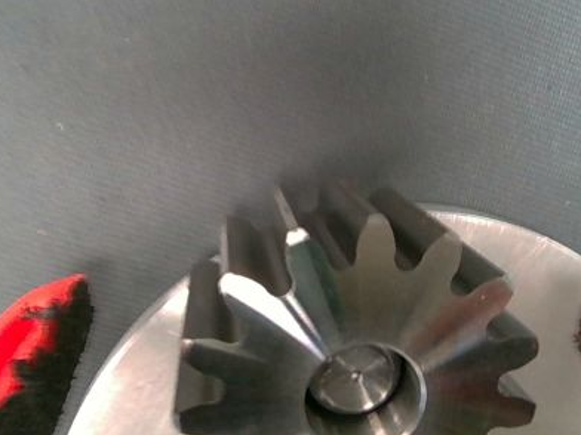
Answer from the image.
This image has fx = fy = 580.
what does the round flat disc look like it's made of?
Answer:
bare metal
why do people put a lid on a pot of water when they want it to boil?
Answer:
the lid keeps the heat in so the water boils faster.
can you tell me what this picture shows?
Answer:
a shiny metal gear sits on a round metal plate against a dark grey surface, with something red and black at the left edge.
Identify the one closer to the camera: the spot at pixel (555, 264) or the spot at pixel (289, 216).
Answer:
The spot at pixel (289, 216).
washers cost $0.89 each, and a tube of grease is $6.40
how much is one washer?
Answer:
one washer costs $0.89.
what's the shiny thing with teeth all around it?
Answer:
it's a gear.
